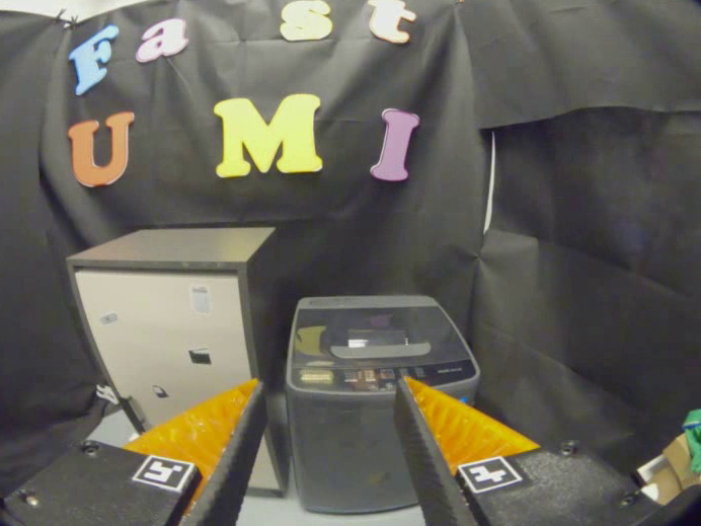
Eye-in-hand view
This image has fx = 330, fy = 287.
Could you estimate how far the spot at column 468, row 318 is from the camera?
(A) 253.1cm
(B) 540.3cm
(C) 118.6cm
C
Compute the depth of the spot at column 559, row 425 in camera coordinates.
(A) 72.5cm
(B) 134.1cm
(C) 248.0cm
A
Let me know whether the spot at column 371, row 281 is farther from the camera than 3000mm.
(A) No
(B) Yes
A
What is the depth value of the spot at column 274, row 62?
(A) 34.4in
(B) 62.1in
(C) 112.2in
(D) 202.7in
A
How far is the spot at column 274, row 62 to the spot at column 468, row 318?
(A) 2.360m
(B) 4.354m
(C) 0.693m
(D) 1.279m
D
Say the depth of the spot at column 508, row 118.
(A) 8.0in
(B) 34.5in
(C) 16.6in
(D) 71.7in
B
